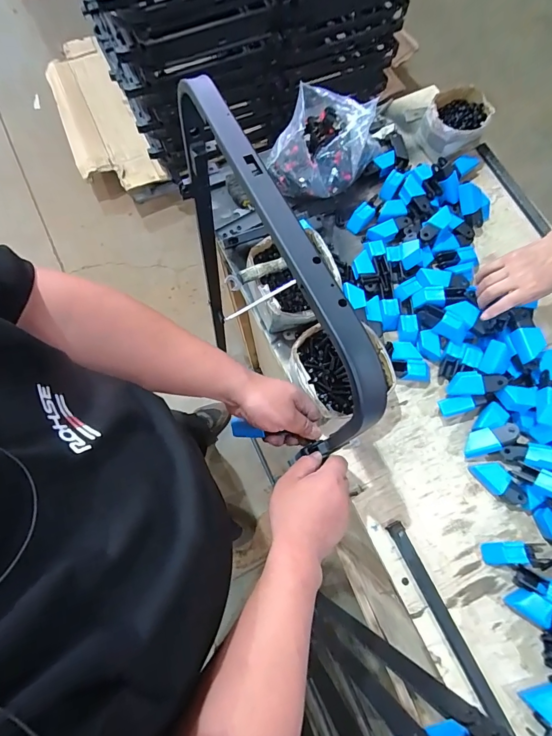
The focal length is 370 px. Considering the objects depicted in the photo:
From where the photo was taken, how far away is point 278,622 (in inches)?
12.79

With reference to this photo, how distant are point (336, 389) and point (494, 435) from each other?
10.31 inches

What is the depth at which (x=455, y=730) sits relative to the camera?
42.7 cm

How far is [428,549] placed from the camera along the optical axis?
57.0 cm

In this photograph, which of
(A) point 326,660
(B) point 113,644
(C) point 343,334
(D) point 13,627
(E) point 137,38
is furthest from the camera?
(E) point 137,38

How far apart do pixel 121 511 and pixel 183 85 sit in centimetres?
49.8

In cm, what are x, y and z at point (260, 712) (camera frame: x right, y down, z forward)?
(-1.1, 25.9, 27.9)

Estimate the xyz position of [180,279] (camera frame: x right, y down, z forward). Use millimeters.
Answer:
(-423, -392, 1639)

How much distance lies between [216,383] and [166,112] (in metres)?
1.442

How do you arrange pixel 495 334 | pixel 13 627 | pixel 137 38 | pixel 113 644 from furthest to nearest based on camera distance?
pixel 137 38 → pixel 495 334 → pixel 113 644 → pixel 13 627

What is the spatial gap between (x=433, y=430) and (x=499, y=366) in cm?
15.4

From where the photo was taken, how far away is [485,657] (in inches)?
20.95

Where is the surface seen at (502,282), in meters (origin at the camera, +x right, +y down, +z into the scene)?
(0.359, -0.135, 0.588)

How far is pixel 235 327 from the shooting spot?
1.057 meters

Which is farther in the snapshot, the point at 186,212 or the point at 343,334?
the point at 186,212

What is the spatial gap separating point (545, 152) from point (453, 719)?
243.5 centimetres

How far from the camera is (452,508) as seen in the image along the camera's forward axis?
0.592m

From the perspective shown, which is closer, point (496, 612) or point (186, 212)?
point (496, 612)

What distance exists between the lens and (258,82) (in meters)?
1.476

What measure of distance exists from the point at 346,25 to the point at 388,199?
1141 millimetres

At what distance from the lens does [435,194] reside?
736 mm

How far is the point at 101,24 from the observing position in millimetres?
1701

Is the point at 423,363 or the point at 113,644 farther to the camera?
the point at 423,363
